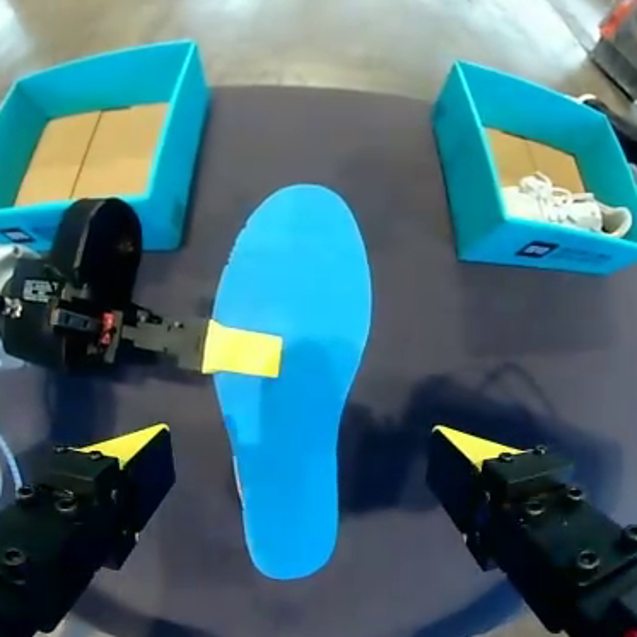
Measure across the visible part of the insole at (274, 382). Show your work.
Physical span ≈ 7.5 cm
Edge pixels: (216, 382), (354, 382)
Span in pixels = 354 − 216 = 138 px
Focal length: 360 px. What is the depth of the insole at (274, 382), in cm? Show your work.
Distance = focal length × physical span / span in pixels = 360 × 7.5 / 138 = 19.6 cm
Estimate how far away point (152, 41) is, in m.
1.67
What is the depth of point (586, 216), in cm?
42.3
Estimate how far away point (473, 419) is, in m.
0.45
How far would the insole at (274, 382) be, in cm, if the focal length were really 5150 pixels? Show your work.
Distance = focal length × physical span / span in pixels = 5150 × 7.5 / 138 = 279.9 cm
